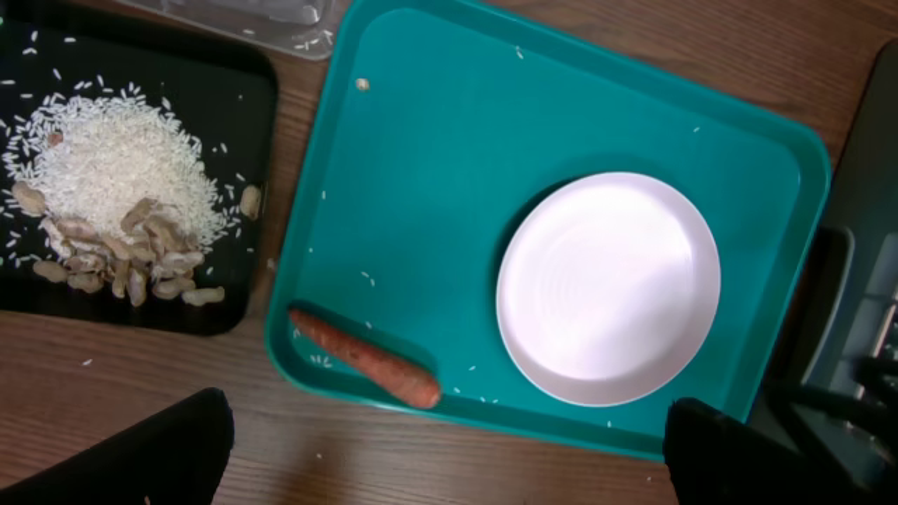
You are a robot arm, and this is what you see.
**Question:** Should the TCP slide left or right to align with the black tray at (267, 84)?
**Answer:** Should be left.

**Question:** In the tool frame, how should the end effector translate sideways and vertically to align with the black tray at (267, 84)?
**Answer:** It's 0.125 meters left and 0.040 meters up.

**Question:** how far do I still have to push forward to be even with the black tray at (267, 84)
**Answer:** Close to 0.259 meters.

